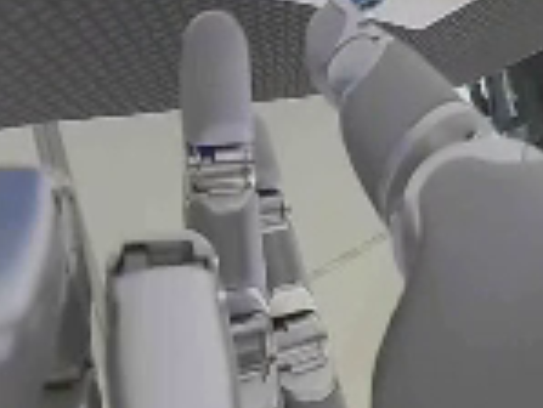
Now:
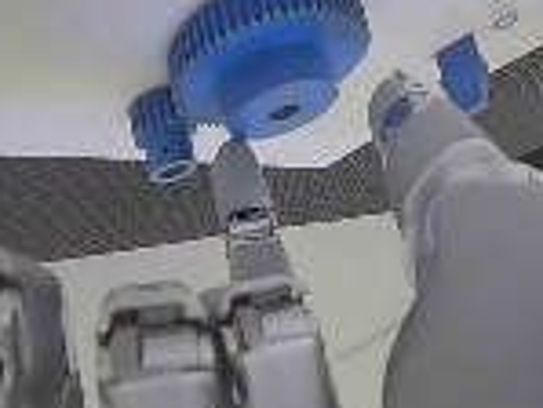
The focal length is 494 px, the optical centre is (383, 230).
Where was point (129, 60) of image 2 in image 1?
out of view
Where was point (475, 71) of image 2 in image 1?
out of view
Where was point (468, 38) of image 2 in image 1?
out of view
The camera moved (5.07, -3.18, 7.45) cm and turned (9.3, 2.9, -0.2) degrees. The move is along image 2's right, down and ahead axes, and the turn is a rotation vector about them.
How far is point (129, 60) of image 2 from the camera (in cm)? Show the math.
In image 1: out of view, so can't triangulate
Depth ≈ 12.5 cm
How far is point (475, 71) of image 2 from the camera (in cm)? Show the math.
In image 1: out of view, so can't triangulate
Depth ≈ 20.5 cm
